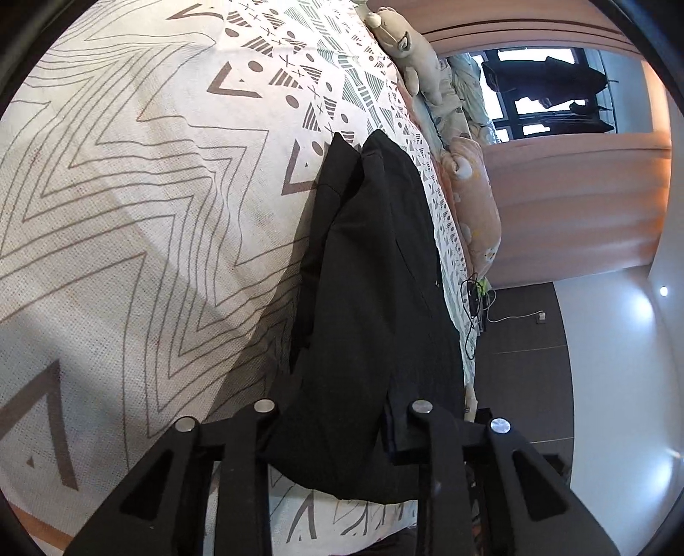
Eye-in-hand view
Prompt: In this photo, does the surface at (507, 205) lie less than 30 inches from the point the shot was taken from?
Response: nope

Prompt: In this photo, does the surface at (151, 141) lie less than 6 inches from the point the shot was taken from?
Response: yep

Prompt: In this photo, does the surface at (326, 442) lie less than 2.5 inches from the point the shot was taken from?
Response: nope

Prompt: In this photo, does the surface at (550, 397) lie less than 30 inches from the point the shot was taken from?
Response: nope

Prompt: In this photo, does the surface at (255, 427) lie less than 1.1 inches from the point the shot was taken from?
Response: nope

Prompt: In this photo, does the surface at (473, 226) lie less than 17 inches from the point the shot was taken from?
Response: nope

